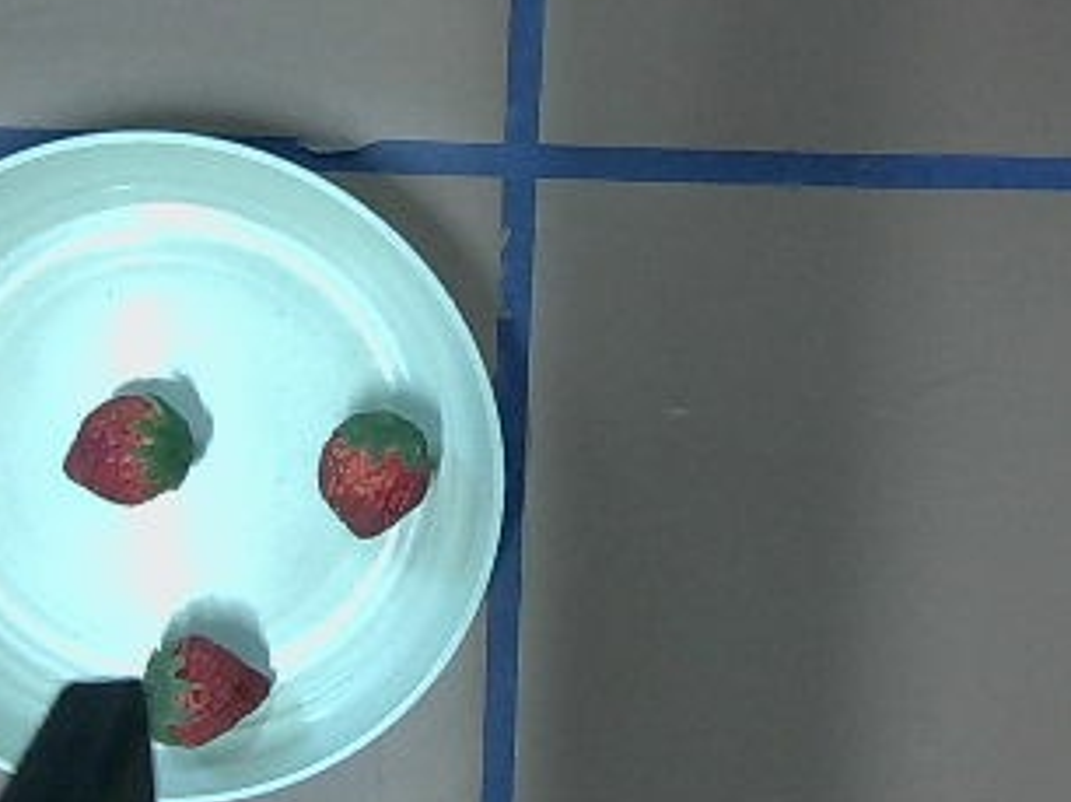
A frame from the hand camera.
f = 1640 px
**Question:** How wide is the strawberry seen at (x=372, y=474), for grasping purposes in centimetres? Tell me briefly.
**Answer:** 3.3 centimetres or so.

